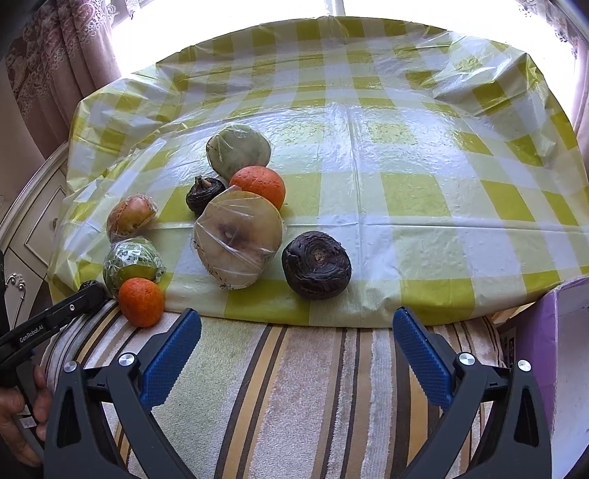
> Tell me whether the dark wrinkled fruit @ x=316, y=264 is closer to the camera than the green-checked plastic cloth @ x=410, y=145. Yes or no?
yes
> What's the camera depth reading for the orange @ x=142, y=302?
13.3 cm
> Can you tell how far the wrapped pale cut fruit @ x=240, y=242 is from the camera?
14.4 cm
> Depth of the towel @ x=296, y=392 from the viewer?
9.8 cm
> which of the point at x=156, y=174 and the point at x=266, y=416 does the camera see from farther away
the point at x=156, y=174
> Range to the point at x=325, y=326?
13.5 cm
> Could you figure out which of the point at x=223, y=250 and the point at x=175, y=334 is farther away?
the point at x=223, y=250
